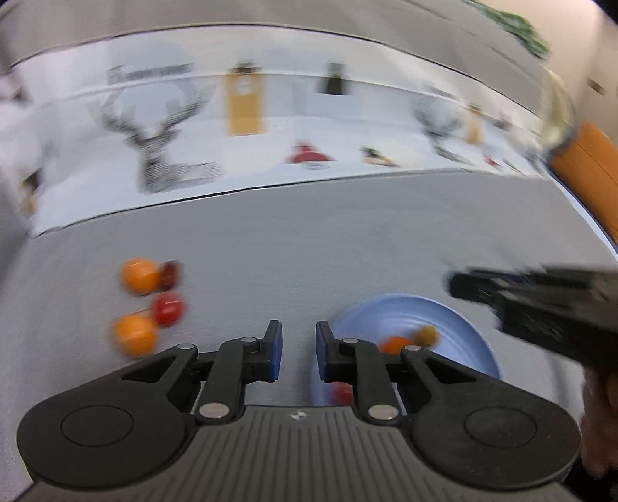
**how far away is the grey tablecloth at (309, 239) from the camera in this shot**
The camera sees the grey tablecloth at (309, 239) at a depth of 13.7 in.

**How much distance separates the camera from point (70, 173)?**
Point (70, 173) lies at roughly 12.8 in from the camera.

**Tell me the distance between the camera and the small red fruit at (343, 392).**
The small red fruit at (343, 392) has a depth from the camera of 8.2 in.

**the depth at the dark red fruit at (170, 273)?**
Seen from the camera, the dark red fruit at (170, 273) lies at a depth of 10.4 in.

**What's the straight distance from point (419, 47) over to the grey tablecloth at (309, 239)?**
The straight-line distance between point (419, 47) and the grey tablecloth at (309, 239) is 19.9 in.

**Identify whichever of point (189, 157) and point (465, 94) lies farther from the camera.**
Depth comparison of point (189, 157) and point (465, 94): the farther is point (465, 94).

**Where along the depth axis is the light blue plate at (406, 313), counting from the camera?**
In camera coordinates, the light blue plate at (406, 313) has a depth of 11.1 in.

